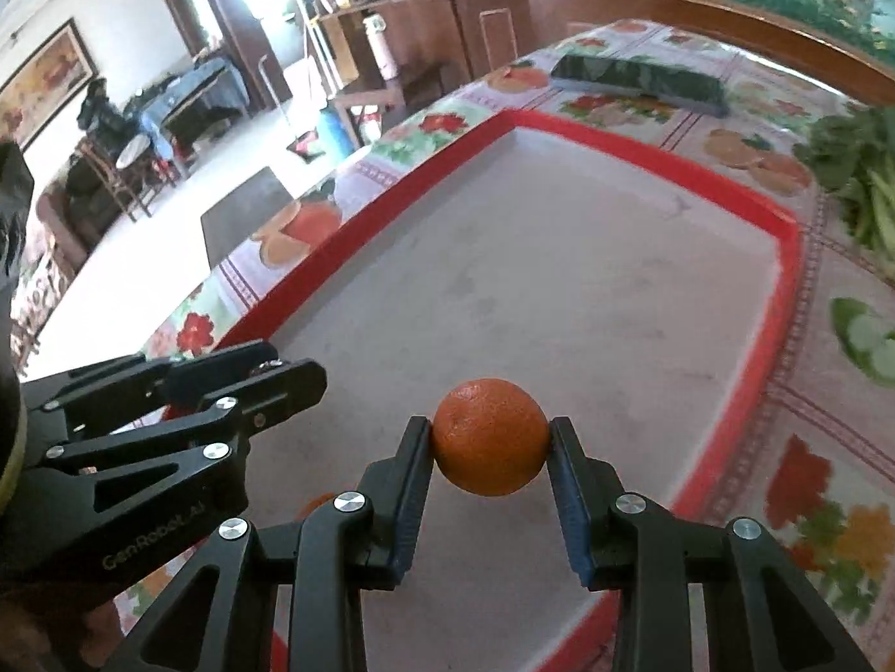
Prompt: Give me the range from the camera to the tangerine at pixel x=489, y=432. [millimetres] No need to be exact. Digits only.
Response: 105

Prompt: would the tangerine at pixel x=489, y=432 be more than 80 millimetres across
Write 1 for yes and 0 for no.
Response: 0

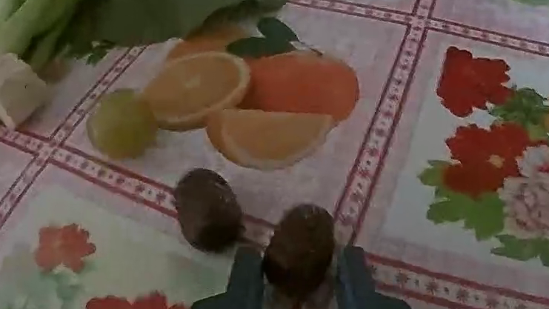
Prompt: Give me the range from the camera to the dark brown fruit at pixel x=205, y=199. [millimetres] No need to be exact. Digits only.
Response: 133

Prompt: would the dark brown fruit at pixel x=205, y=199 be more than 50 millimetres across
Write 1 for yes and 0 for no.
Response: 0

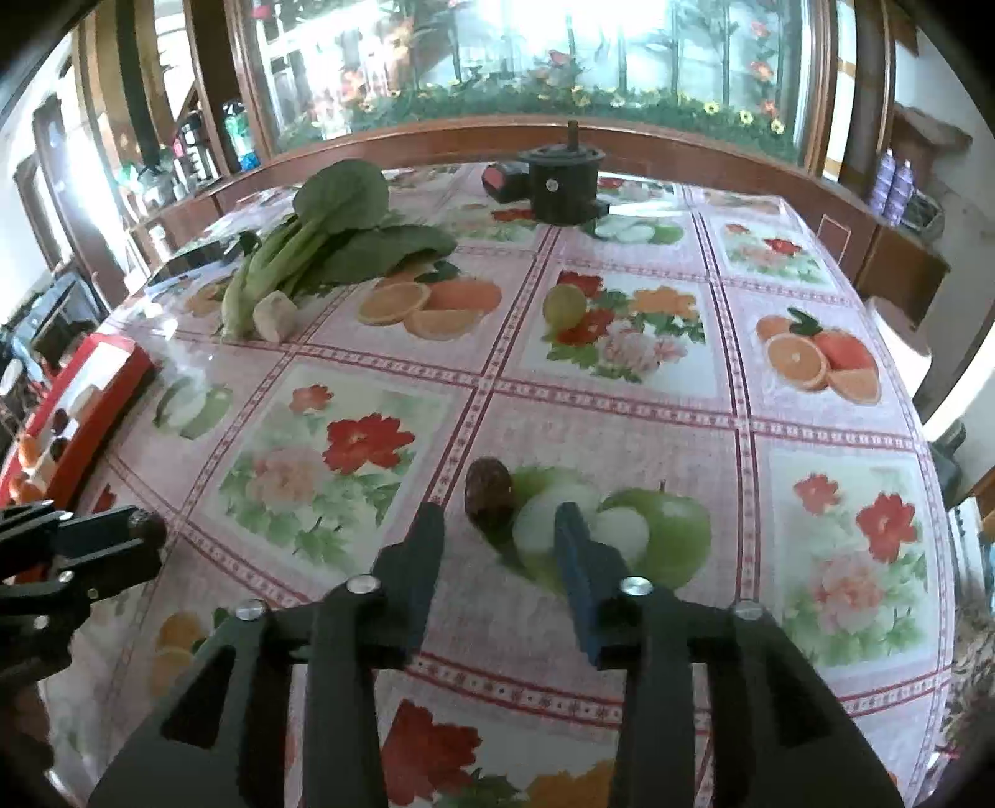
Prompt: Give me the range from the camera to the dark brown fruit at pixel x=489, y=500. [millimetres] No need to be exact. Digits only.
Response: 127

